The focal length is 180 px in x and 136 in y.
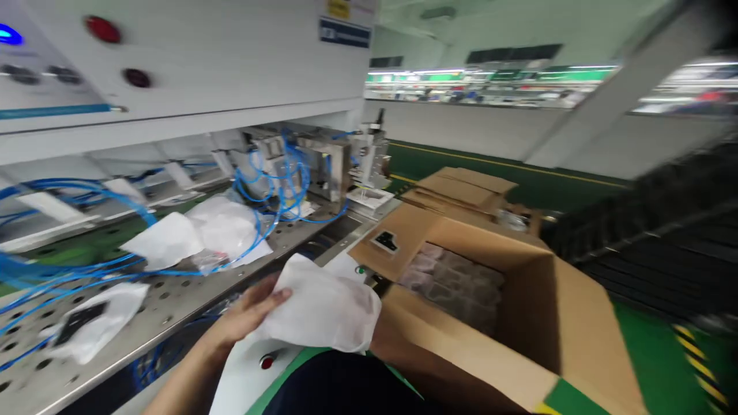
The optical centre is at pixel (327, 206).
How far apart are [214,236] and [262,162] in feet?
1.111

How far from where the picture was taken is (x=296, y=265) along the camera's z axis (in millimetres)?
320

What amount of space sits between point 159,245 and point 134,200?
196 millimetres

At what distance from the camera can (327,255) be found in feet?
1.994

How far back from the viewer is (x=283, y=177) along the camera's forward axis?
59.2cm

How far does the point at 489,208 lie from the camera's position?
76.87 inches

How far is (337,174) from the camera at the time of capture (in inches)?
22.22

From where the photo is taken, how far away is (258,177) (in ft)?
2.021

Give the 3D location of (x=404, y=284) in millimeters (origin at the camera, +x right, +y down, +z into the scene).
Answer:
(312, 419, 734)

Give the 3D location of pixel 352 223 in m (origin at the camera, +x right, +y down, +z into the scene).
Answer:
(0.110, 0.099, 0.807)

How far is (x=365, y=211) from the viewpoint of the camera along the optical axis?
785 millimetres

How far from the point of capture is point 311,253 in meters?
0.832

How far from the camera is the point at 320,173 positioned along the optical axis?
976 mm

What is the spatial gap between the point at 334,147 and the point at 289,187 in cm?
23.6

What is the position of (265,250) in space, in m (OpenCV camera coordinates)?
(-0.197, 0.186, 0.572)
